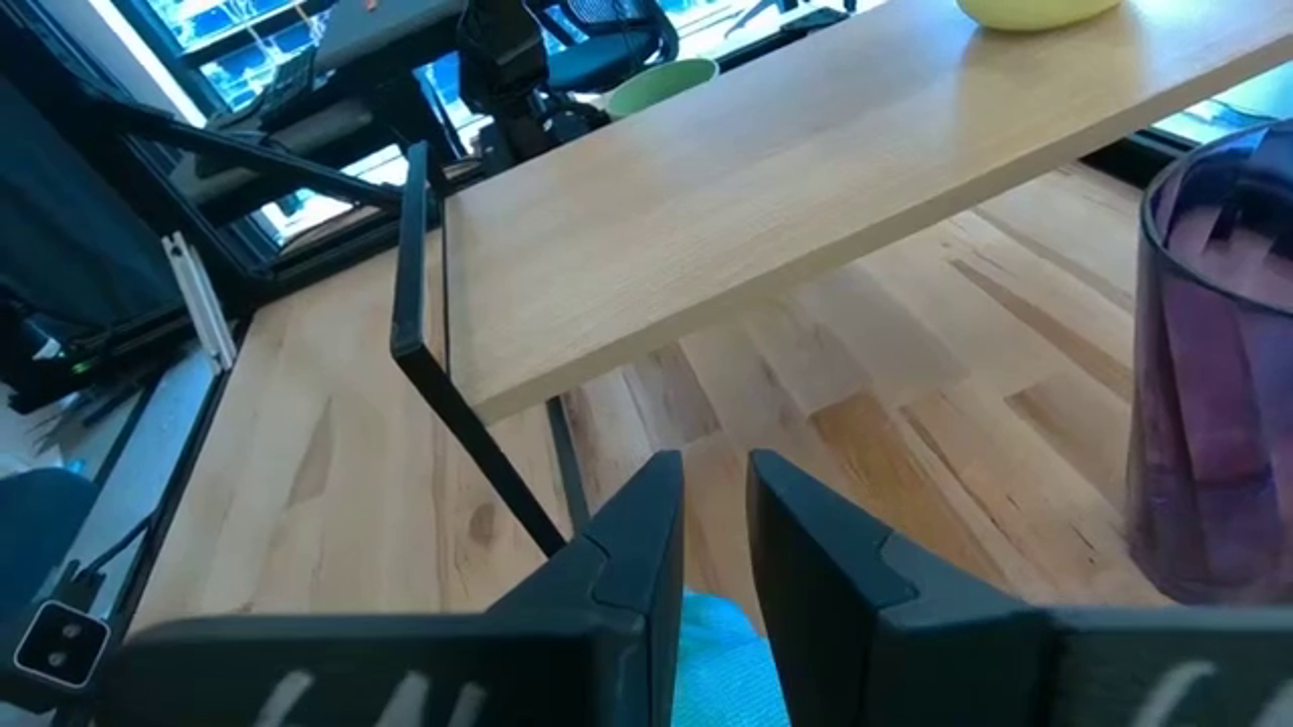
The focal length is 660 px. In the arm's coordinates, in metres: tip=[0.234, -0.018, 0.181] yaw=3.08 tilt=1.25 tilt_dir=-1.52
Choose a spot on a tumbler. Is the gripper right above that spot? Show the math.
Tumbler: at (1223, 364)
Spot straight below the gripper: below the picture
Gap right in the picture ≈ 0.119 m
Gap up in the picture ≈ 0.055 m
Picture right, in the arm's axes = (cos(yaw), sin(yaw)) = (cos(3.08), sin(3.08)) = (-0.998, 0.062)
Picture up, in the arm's axes = (-sin(yaw), cos(yaw)) = (-0.062, -0.998)
Move = gap right × picture right + gap up × picture up = 0.119 × (-0.998, 0.062) + 0.055 × (-0.062, -0.998) = (-0.122, -0.048) m
Goal = tip + move = (0.234, -0.018) + (-0.122, -0.048) = (0.112, -0.066) m
Distance to move = √((-0.122)² + (-0.048)²) = 0.131 m
Lined up (within 0.02 m)? 0.131 ≥ 0.02, so no
